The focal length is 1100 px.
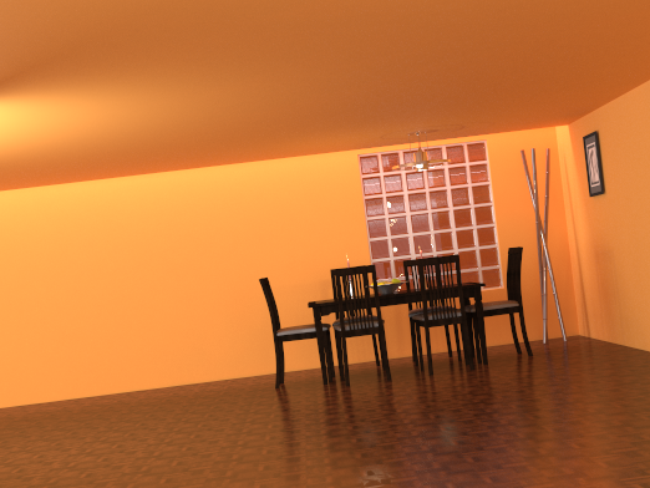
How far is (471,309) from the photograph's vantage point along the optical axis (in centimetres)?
789

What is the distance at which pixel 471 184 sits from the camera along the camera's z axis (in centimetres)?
922

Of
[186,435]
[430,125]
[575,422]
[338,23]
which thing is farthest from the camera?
[430,125]

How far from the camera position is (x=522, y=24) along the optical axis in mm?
4568

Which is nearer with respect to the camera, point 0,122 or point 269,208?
point 0,122

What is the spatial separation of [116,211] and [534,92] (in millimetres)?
3912

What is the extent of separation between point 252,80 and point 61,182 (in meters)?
3.85

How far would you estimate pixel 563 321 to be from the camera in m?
9.18

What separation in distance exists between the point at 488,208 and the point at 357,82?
3879 mm

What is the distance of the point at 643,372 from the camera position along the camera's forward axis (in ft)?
20.5

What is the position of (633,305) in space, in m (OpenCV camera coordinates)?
(2.13, 0.43, 7.56)

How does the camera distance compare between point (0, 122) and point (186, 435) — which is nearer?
point (0, 122)

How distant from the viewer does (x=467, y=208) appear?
9200 millimetres

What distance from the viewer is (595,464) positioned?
12.7ft

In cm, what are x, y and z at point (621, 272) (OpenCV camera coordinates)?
(210, 20, 774)

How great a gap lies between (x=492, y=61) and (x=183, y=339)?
454 cm

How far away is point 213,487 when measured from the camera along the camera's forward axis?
4391 mm

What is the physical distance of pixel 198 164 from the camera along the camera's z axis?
27.9 ft

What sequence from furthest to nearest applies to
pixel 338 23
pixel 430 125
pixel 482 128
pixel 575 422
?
pixel 482 128, pixel 430 125, pixel 575 422, pixel 338 23

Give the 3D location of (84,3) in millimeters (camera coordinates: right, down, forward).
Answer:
(-739, -738, 3465)

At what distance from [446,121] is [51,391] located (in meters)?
3.98

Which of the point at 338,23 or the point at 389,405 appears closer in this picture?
the point at 338,23

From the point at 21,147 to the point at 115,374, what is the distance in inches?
122
